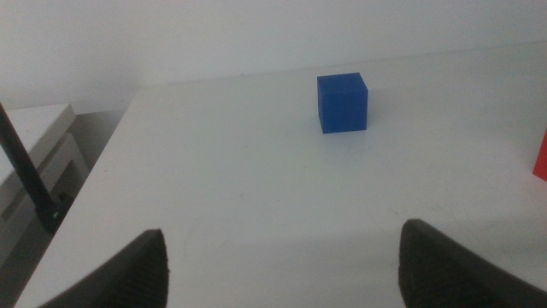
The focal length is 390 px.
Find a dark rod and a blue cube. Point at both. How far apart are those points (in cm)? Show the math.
Dark rod: at (46, 208), depth: about 49.1 cm
Blue cube: at (343, 91), depth: about 41.7 cm
Gap in the image plane: about 38.7 cm
Depth gap = 49.1 - 41.7 = 7.4 cm
Distance = sqrt(gap in the image plane^2 + depth gap^2) = sqrt(38.7^2 + 7.4^2) = 39.4 cm
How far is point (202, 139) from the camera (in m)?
0.474
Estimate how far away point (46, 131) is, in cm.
55.6
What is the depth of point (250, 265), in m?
0.300
